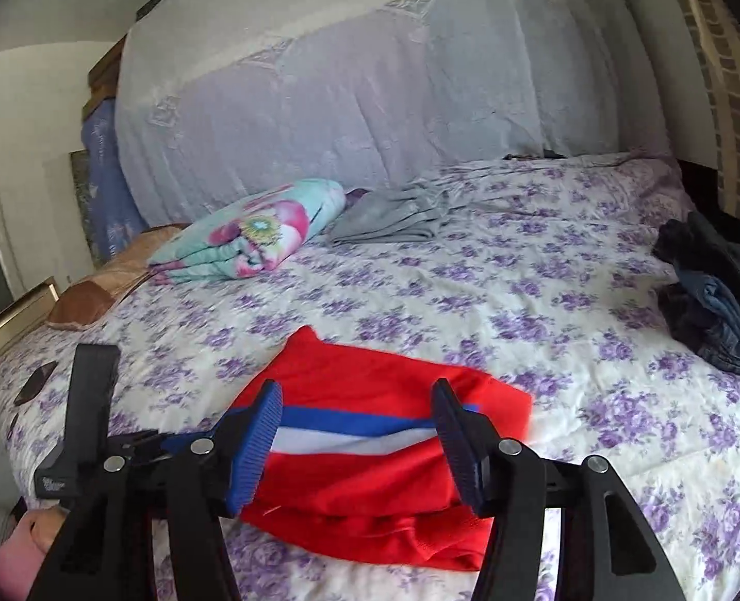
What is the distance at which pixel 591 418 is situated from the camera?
7.65 inches

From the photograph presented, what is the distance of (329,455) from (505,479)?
0.147 metres

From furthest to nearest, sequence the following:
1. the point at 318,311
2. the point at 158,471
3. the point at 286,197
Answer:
the point at 286,197 > the point at 318,311 > the point at 158,471

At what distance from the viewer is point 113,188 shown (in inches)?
43.90

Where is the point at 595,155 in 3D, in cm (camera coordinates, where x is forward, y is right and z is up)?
(61.7, 60.0, 38.4)

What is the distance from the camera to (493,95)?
2.078 feet

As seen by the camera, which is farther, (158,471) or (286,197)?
(286,197)

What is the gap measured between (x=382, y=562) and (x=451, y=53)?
3.104 ft

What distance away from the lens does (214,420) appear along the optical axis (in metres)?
0.273

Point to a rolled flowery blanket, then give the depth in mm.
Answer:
[252,232], 578 mm

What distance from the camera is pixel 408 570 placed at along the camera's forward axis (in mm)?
128

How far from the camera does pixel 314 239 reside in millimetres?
776

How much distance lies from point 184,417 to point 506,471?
0.324 meters

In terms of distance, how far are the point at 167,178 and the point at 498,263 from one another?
3.809 ft

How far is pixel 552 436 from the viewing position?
0.191 meters

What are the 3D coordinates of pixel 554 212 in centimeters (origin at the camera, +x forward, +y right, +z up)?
(59.0, 40.3, 19.2)

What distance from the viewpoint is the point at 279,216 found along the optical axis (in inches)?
25.26

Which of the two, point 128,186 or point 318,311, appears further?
point 128,186
